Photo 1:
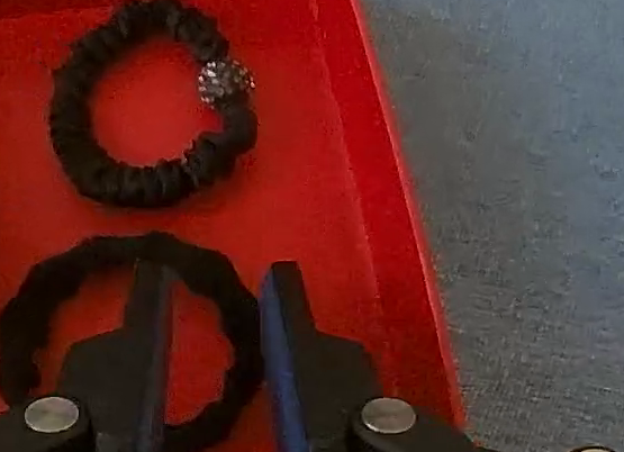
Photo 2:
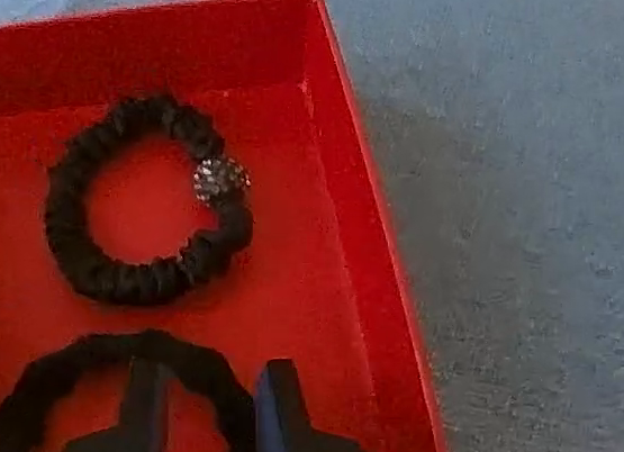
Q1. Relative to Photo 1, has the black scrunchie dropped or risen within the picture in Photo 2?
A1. Dropped.

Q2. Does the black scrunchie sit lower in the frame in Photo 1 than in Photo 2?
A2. No.

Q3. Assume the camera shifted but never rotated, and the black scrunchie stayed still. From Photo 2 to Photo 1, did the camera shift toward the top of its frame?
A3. No.

